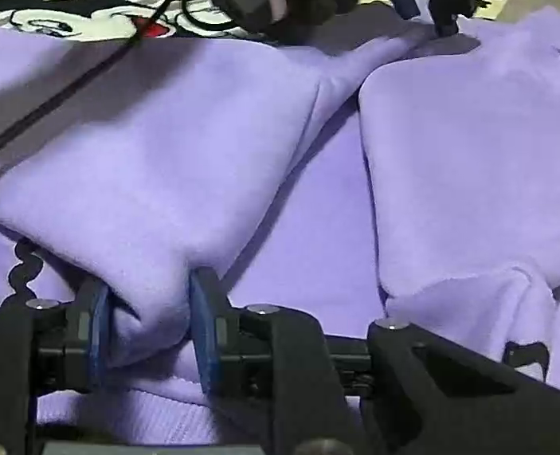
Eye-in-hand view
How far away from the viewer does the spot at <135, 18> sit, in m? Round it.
0.38

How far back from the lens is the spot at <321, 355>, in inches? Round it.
3

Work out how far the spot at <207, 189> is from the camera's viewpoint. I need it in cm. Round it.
18

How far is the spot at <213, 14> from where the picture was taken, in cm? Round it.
40

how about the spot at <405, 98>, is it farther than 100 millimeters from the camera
yes

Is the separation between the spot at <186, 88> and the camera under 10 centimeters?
no

